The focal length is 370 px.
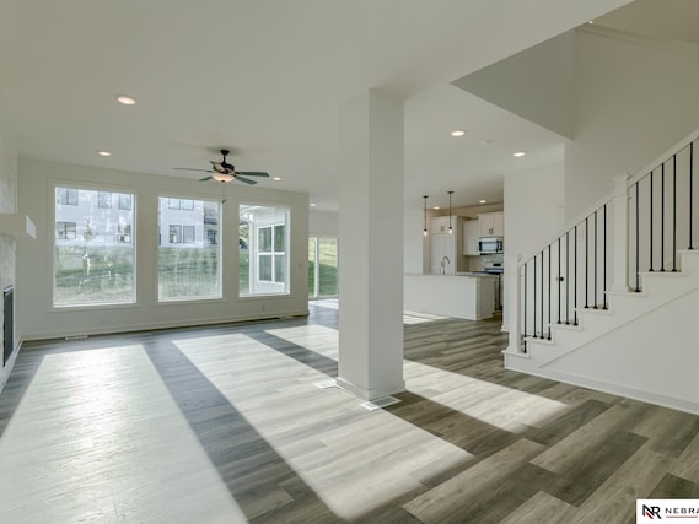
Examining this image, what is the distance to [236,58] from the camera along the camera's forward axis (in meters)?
2.87

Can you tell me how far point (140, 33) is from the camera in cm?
253

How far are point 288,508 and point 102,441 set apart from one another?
5.07 ft

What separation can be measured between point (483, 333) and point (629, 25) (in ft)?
15.1

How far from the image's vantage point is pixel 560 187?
614cm

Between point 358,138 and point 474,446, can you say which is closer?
point 474,446

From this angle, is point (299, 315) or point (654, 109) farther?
point (299, 315)

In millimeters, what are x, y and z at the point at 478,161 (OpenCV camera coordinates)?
(2016, -1582, 5862)

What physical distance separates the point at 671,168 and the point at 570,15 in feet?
9.68

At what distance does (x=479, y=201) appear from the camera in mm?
9994

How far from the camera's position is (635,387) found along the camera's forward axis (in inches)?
134

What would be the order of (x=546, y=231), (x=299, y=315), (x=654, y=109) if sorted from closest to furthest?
(x=654, y=109) < (x=546, y=231) < (x=299, y=315)

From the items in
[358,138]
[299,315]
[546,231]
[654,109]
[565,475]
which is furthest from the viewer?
[299,315]

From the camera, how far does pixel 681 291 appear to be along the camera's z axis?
10.4ft

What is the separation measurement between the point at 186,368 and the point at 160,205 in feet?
12.5

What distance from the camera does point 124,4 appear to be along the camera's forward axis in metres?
2.24

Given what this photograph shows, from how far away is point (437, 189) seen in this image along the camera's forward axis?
8.10 m

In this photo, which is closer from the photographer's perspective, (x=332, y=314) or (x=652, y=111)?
(x=652, y=111)

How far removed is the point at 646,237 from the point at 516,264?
1.54 metres

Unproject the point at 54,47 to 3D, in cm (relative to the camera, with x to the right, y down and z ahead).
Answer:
(-218, -159, 266)

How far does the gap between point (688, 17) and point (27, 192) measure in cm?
898

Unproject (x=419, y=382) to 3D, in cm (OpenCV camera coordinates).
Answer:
(71, 122, 378)

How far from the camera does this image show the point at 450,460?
7.54ft
